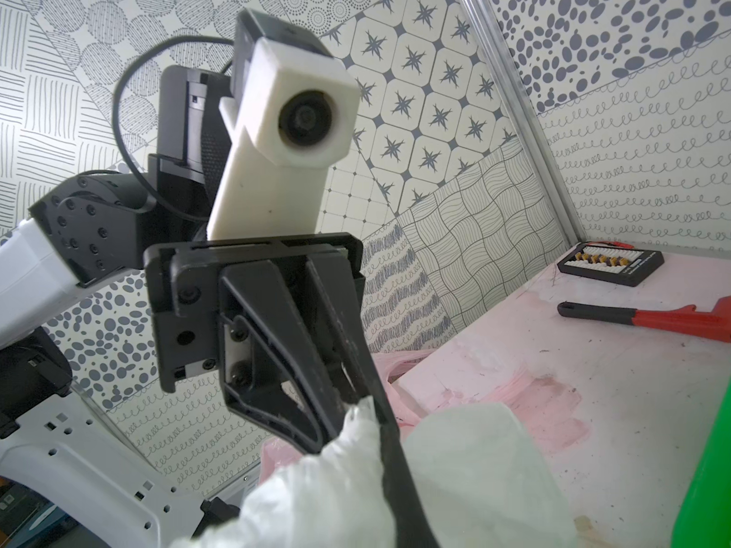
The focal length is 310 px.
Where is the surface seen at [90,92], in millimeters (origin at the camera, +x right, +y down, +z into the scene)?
(-456, -281, 515)

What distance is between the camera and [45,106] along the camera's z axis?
0.511 m

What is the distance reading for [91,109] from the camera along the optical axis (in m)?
0.520

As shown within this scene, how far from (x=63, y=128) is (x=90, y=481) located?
522 millimetres

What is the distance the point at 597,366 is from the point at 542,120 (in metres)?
0.457

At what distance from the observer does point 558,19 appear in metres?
0.466

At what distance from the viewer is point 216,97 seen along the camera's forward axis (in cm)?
17.2

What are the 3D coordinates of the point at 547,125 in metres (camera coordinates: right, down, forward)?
(0.365, -0.277, 0.598)

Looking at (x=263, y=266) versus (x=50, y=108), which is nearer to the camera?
(x=263, y=266)

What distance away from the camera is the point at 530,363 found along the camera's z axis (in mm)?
456

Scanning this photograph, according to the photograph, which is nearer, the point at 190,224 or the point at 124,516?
the point at 190,224

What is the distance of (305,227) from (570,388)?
0.402m

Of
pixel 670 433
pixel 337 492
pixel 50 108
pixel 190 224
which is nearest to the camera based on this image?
pixel 337 492

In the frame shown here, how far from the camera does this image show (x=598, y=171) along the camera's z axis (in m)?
0.549

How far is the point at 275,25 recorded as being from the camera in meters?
0.094

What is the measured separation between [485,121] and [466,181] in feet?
0.394

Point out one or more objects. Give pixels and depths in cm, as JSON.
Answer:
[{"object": "red wrench", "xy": [680, 321], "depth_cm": 35.6}, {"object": "small black abacus", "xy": [613, 261], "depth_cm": 50.2}]

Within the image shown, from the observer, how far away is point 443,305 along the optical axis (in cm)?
67.6
